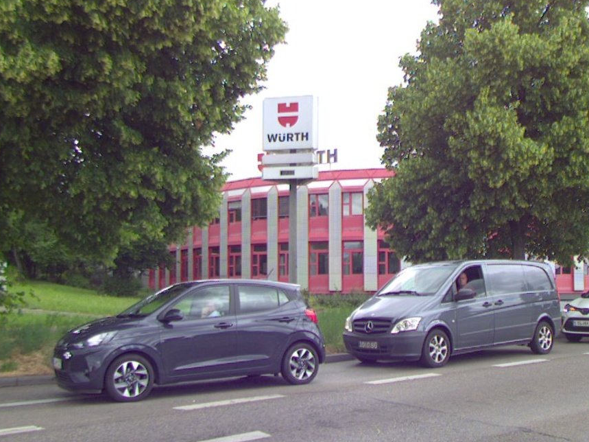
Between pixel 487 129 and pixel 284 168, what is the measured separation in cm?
1212

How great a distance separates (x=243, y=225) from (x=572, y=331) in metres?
29.5

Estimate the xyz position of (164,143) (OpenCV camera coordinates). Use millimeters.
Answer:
(-2437, -1383, 13046)

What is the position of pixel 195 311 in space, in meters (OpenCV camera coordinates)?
(-1.49, 1.33, 10.31)

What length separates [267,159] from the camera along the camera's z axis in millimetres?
27508

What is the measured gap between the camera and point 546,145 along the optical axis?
55.1ft

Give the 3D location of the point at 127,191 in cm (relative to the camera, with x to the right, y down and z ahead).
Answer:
(-292, -48, 1209)

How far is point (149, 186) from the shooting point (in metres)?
12.1

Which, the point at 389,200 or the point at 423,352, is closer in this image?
the point at 423,352

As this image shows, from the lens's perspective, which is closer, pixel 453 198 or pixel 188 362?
pixel 188 362

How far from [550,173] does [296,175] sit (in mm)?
11658

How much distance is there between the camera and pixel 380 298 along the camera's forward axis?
1214 cm

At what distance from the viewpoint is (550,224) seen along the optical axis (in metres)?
20.3

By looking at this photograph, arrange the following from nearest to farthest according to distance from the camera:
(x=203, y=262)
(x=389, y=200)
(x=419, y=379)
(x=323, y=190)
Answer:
1. (x=419, y=379)
2. (x=389, y=200)
3. (x=323, y=190)
4. (x=203, y=262)

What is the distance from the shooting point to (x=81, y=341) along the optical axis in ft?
27.5

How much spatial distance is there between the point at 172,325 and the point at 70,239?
6.82 metres

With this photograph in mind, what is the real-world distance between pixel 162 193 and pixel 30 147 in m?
2.50

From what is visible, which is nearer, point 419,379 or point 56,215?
point 419,379

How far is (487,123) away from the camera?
1620cm

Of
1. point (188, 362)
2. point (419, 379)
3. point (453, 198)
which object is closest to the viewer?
point (188, 362)

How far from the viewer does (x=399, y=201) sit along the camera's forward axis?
19081 mm

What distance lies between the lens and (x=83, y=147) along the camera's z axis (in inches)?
445

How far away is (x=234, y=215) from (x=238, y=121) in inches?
1262
